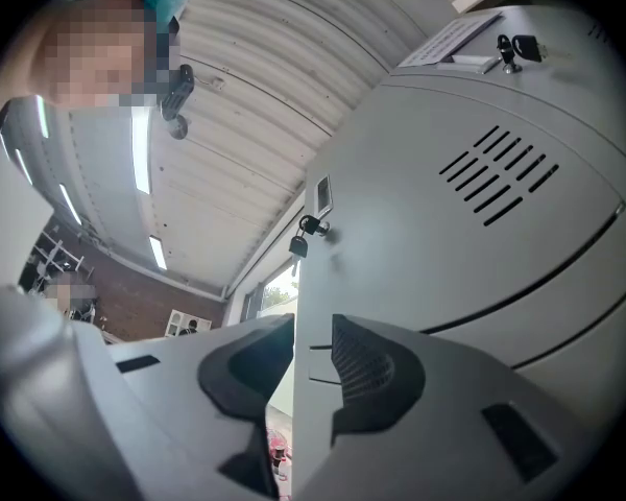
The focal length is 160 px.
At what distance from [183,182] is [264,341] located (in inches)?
85.64

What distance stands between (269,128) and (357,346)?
5.105 feet

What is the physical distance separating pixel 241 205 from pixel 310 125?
3.905ft

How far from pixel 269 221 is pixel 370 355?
207.5 centimetres

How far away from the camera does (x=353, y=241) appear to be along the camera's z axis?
0.160 m

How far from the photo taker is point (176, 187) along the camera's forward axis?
4.840 feet

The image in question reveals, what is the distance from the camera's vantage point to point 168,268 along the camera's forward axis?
10.331 feet

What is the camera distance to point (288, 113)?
3.322 feet

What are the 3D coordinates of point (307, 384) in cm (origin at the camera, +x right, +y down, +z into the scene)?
(-0.6, 14.0, 13.8)

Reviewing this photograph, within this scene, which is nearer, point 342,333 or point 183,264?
point 342,333

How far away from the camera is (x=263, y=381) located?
7.5cm

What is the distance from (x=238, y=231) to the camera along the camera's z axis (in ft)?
7.003

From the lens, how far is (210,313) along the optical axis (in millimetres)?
3400

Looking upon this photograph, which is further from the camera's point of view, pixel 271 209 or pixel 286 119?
pixel 271 209

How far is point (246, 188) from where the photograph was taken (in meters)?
1.592

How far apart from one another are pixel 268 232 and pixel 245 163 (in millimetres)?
892

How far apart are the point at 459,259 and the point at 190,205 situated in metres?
2.424

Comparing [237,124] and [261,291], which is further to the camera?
[261,291]

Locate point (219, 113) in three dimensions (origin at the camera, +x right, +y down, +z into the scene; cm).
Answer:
(-79.7, -115.2, 94.3)

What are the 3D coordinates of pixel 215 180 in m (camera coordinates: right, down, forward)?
(-1.074, -0.762, 1.472)

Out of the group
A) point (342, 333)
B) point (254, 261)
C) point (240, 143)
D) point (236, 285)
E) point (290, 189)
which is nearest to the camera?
point (342, 333)

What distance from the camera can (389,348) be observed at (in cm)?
6.4

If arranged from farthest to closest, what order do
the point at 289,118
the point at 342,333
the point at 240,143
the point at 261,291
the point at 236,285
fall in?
the point at 236,285
the point at 261,291
the point at 240,143
the point at 289,118
the point at 342,333
